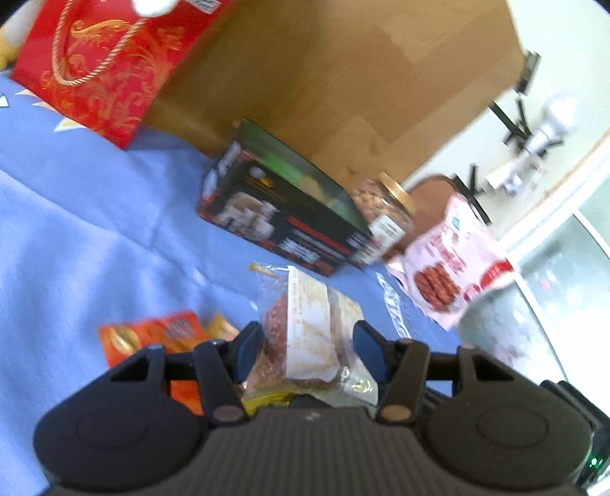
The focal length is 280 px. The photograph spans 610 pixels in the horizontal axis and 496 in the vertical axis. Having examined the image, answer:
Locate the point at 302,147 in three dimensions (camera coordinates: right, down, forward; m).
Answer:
(-0.014, -0.179, 0.418)

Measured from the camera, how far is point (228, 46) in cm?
27.9

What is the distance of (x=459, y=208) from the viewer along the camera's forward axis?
0.512 meters

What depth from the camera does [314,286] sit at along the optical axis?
15.9 cm

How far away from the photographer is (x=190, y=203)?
0.265 metres

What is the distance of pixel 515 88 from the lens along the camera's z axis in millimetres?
360

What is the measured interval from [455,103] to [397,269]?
362mm

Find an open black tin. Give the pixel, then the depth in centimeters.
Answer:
(282, 214), 29.0 centimeters

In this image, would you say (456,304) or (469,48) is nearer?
(469,48)

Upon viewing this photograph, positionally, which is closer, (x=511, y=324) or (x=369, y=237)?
(x=369, y=237)

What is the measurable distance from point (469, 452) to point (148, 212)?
249mm

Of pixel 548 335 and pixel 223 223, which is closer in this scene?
pixel 223 223

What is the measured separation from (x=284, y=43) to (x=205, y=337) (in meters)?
0.358

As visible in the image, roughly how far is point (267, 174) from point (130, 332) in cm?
17.9

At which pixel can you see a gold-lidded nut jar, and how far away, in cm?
[385, 206], 42.3 cm

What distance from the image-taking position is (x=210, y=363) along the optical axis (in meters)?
0.082

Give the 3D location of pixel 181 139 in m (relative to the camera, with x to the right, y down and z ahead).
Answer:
(-0.172, -0.162, 0.323)

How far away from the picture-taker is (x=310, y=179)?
398 millimetres

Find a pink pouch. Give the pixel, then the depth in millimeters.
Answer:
[446, 275], 532 millimeters

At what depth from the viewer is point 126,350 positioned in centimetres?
13.4
